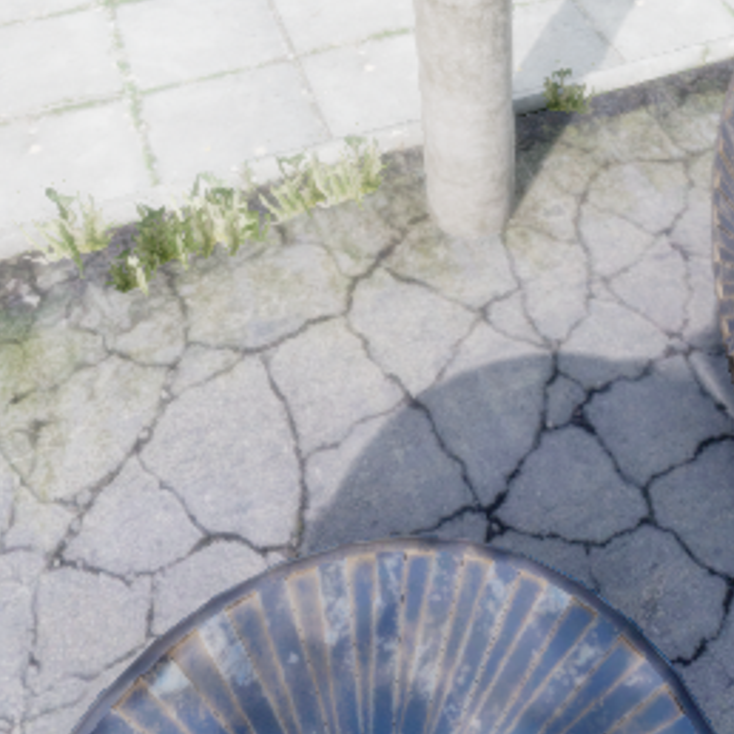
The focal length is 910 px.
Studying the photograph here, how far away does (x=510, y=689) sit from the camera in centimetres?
292

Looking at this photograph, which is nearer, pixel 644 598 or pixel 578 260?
pixel 644 598

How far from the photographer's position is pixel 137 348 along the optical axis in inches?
193

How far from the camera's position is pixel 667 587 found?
386 centimetres

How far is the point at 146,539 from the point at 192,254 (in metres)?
1.57

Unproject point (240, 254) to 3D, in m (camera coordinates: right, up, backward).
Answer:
(-0.64, 0.63, -5.15)

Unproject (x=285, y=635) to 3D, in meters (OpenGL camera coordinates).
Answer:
(-0.21, -0.81, -3.12)

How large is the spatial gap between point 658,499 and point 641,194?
1888 millimetres

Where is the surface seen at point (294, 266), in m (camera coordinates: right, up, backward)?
(-0.35, 0.56, -5.06)

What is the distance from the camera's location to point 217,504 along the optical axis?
438cm

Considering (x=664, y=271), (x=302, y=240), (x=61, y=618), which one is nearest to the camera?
(x=61, y=618)

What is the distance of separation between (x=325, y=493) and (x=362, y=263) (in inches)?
51.7

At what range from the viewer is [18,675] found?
4.13 meters

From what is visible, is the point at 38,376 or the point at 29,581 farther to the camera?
the point at 38,376

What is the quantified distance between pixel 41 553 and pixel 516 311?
235 cm

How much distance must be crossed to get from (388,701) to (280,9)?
485 cm

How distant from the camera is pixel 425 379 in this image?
180 inches

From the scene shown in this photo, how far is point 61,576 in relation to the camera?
170 inches

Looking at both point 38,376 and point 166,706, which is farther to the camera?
point 38,376

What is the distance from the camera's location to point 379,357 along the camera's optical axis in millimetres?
4679

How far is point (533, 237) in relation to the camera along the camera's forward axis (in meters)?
4.96

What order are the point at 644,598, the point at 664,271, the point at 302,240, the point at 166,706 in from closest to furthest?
1. the point at 166,706
2. the point at 644,598
3. the point at 664,271
4. the point at 302,240

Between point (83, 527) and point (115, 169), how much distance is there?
7.17 ft
